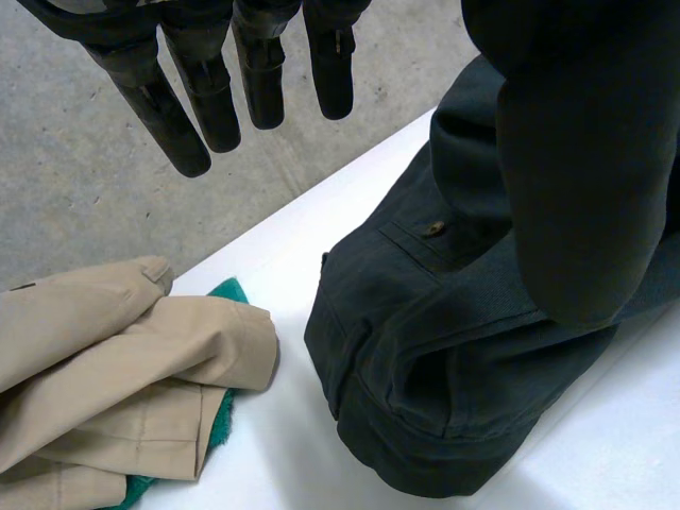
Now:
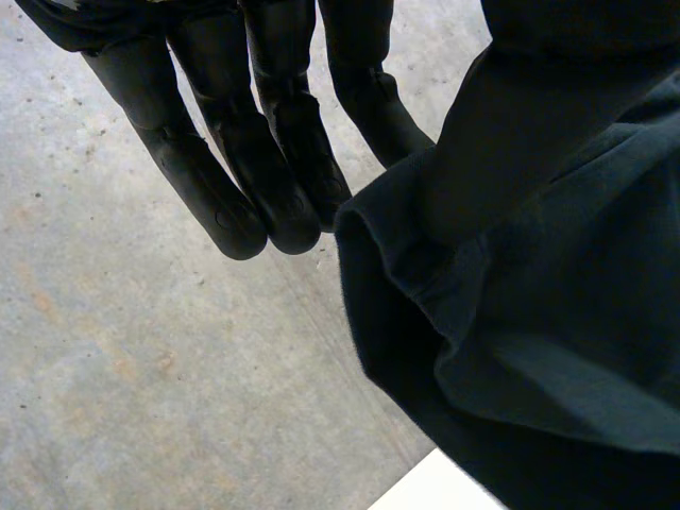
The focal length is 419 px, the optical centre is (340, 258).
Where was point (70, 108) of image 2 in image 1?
out of view
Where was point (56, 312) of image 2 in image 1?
out of view
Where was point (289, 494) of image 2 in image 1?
[147, 207]
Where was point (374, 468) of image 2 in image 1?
[254, 191]
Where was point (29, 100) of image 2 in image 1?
out of view
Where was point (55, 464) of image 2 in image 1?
out of view
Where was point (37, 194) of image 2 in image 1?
out of view
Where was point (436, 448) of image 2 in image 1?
[327, 179]
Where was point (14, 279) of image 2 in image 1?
out of view
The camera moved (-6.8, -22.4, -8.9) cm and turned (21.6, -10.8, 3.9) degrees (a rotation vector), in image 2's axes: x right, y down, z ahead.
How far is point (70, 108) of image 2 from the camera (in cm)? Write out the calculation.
In image 1: out of view, so can't triangulate
Depth by eye ~ 67.6 cm
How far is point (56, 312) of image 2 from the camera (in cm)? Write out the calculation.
In image 1: out of view, so can't triangulate
Depth by eye ~ 63.5 cm
